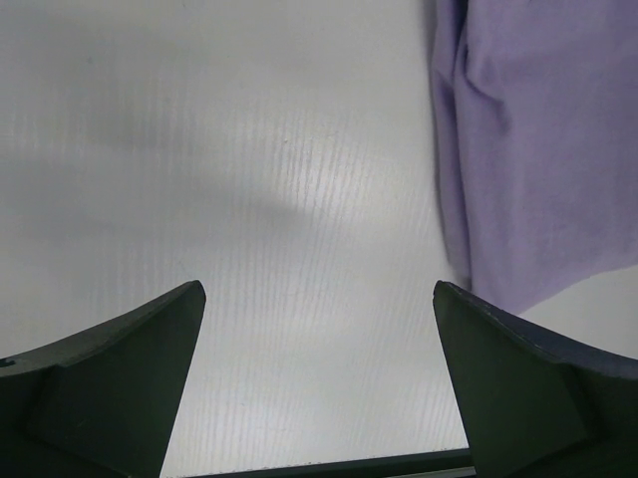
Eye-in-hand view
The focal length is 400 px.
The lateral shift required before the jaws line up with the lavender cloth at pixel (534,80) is 13.4 centimeters to the right.
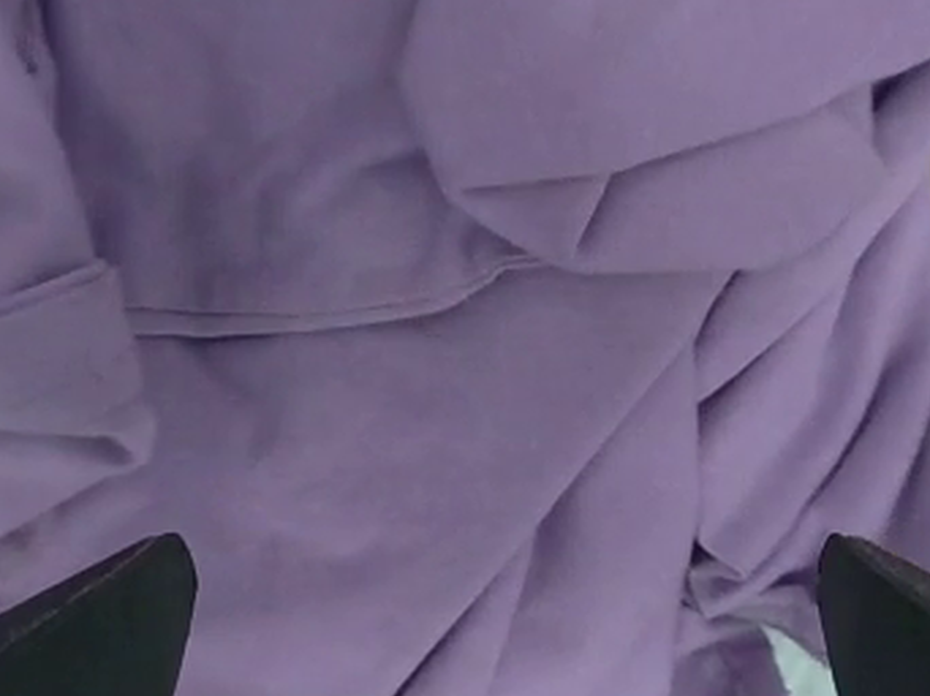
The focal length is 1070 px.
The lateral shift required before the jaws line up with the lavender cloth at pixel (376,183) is 2.2 centimeters to the left.
